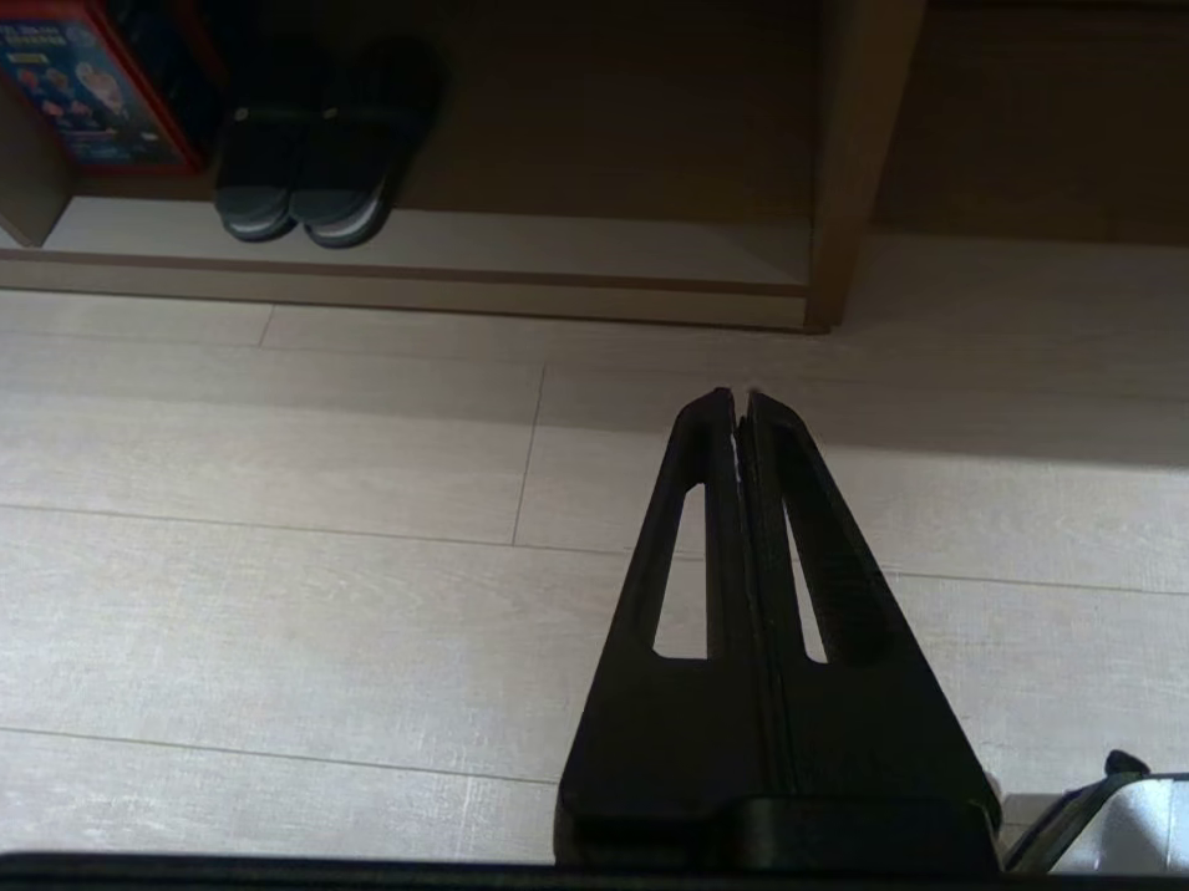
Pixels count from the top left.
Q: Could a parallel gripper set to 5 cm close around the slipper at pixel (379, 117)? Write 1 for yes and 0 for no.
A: 0
